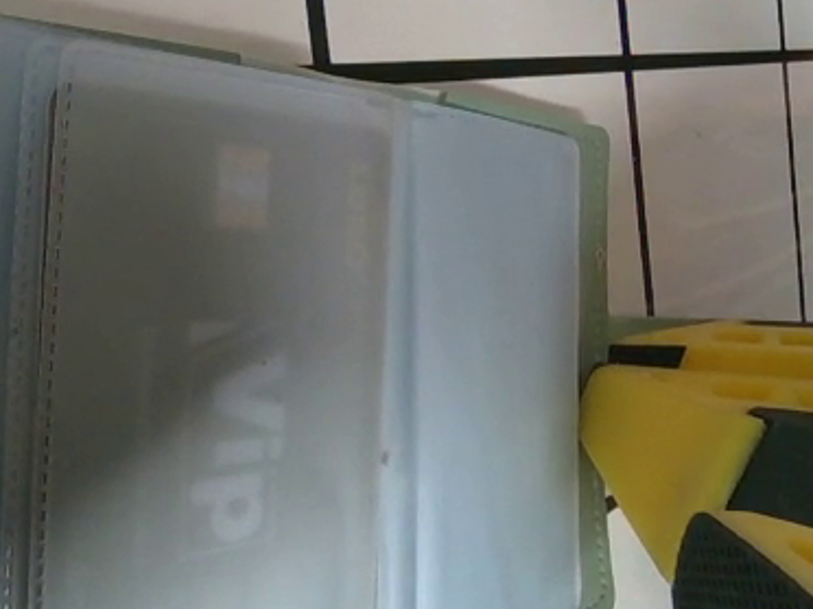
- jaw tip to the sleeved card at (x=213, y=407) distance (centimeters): 2.7
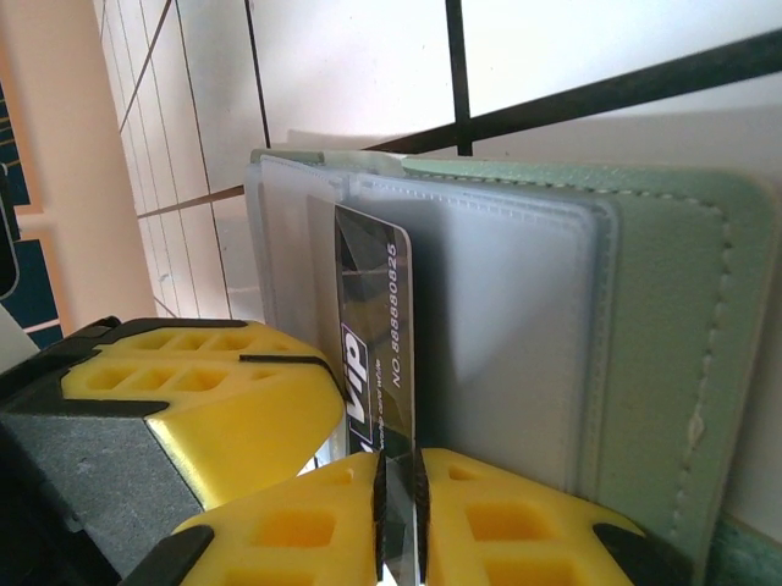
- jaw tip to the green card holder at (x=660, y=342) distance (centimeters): 5.6
